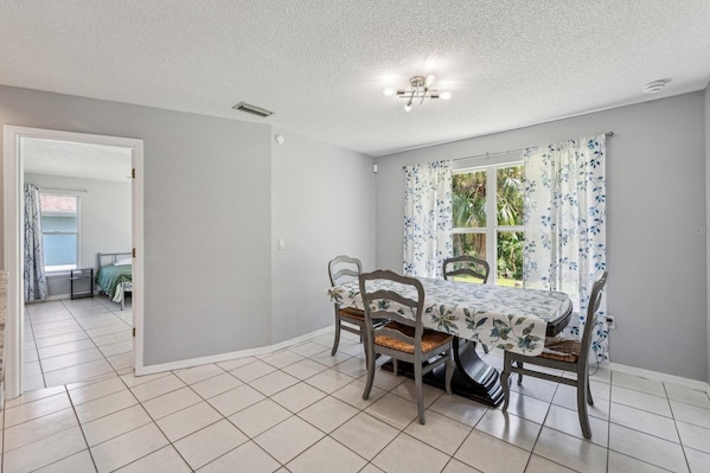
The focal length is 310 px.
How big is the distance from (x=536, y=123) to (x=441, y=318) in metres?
2.39

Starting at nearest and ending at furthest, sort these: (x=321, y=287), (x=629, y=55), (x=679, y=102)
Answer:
(x=629, y=55) < (x=679, y=102) < (x=321, y=287)

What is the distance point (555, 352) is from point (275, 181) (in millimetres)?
2920

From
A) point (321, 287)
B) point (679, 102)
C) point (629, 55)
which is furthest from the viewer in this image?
point (321, 287)

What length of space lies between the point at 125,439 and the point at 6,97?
2.67 m

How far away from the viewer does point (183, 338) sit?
3.00 m

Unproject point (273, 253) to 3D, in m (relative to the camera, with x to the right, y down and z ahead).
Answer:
(-0.88, 0.18, 3.39)

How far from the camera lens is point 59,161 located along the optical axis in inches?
193

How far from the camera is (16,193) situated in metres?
2.47

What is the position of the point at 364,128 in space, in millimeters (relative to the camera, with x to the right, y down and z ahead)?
(109, -1203, 3450)

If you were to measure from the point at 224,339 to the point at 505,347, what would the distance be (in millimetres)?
2572

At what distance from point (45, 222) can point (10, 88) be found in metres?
4.79

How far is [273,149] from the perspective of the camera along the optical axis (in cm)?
337

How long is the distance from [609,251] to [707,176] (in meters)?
0.87

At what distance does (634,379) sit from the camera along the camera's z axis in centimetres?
266

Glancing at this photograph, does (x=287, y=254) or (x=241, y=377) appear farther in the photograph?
(x=287, y=254)

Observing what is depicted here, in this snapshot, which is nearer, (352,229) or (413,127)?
(413,127)

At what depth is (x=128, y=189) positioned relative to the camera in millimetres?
6685

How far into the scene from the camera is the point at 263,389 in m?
2.60

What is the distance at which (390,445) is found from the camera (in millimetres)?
1924

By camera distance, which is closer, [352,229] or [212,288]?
[212,288]

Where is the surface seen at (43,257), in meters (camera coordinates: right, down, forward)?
(-5.53, 0.37, 5.63)

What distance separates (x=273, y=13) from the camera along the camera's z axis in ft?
5.37
